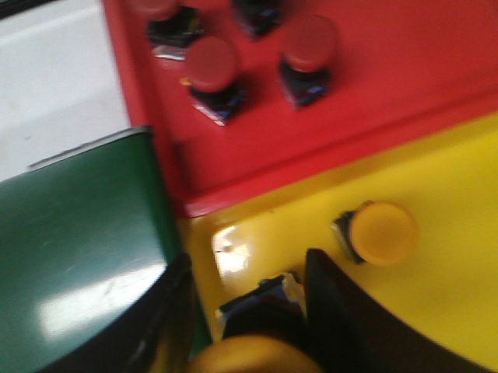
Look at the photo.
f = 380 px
* **object width the smooth yellow plastic button located at <383, 228>:** 0.038m.
* **the smooth yellow plastic button located at <383, 228> depth from viewpoint:** 0.227m.
